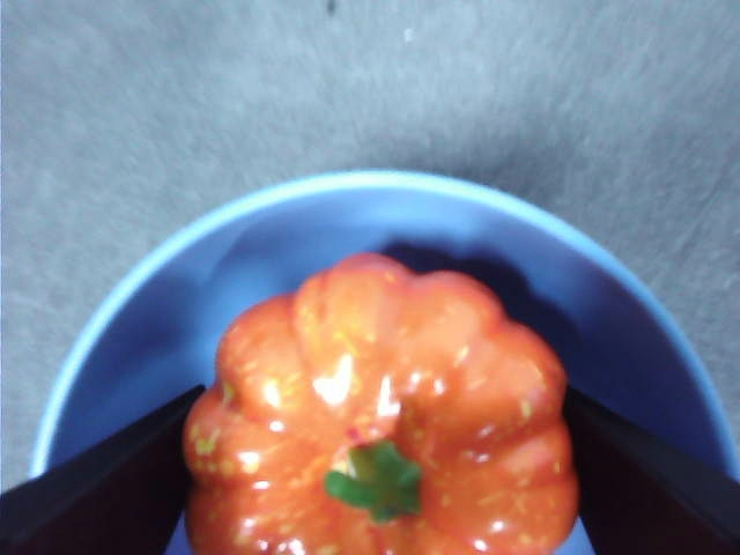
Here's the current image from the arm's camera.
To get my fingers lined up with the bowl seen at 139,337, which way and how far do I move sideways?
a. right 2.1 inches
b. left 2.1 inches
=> b.
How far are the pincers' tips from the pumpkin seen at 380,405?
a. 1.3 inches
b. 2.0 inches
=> a.
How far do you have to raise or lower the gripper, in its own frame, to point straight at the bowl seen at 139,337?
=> up 0.7 inches
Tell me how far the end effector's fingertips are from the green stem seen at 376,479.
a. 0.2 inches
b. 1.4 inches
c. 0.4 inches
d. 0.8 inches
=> b.
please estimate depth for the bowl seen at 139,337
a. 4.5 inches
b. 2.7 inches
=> a.
